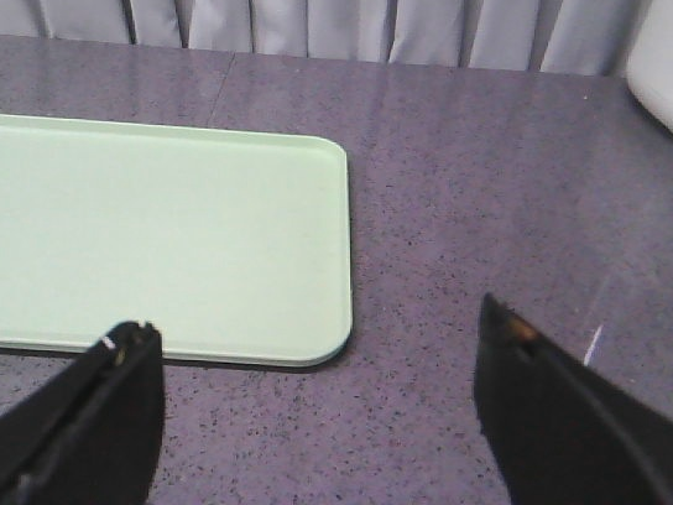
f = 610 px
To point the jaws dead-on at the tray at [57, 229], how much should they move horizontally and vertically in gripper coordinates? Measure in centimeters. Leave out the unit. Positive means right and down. -18.5, 11.1
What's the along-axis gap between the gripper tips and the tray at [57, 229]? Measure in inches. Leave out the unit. 12.3
